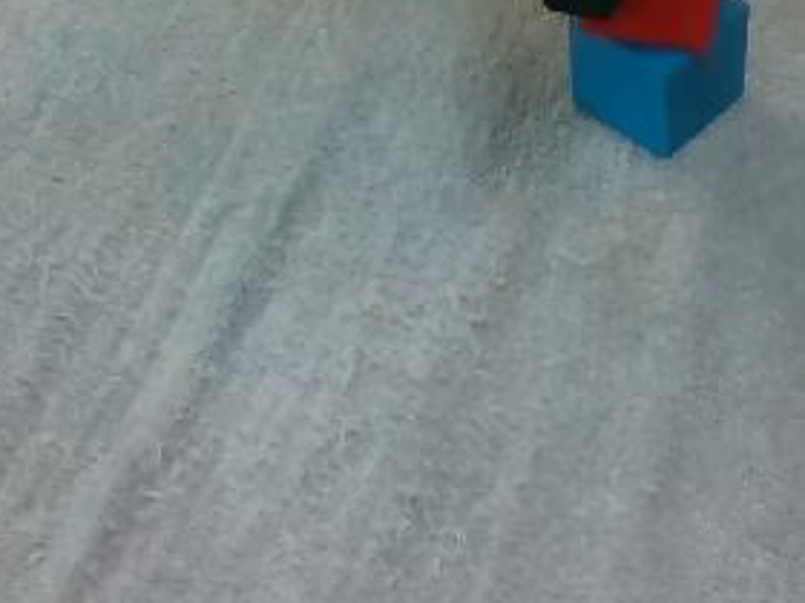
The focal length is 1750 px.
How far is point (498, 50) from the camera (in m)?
0.561
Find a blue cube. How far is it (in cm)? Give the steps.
Location: (656, 96)
Edges: (576, 97), (743, 65)
Apparent span = sqrt((743 - 576)**2 + (97 - 65)**2) = 170 px
Real span ~ 5.1 cm
Distance = focal length * real span / apparent span = 1750 * 5.1 / 170 = 52.5 cm
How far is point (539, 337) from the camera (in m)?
0.485
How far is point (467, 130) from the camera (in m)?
0.537
